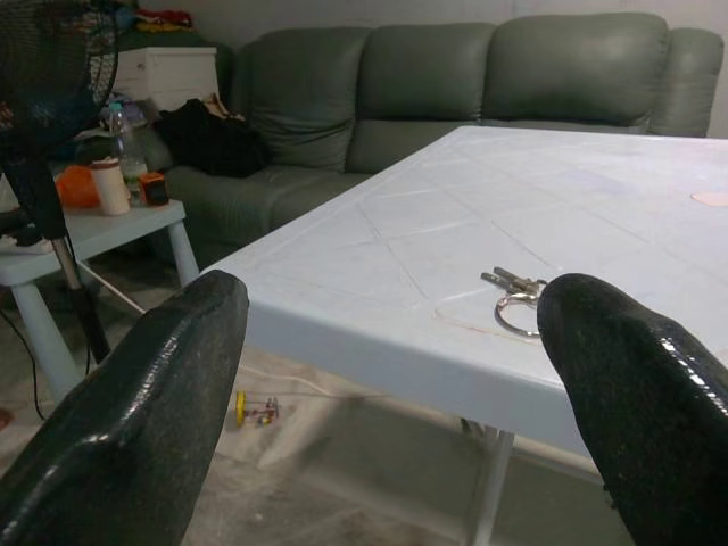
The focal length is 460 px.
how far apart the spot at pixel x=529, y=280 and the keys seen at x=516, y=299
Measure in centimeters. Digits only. 3.0
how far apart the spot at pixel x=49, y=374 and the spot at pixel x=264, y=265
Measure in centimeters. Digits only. 100.7
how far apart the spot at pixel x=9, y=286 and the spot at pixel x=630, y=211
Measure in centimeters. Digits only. 114.7
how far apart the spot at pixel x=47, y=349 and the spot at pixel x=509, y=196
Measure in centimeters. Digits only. 107.3
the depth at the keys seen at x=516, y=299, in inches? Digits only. 11.5
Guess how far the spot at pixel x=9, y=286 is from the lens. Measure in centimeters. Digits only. 97.0
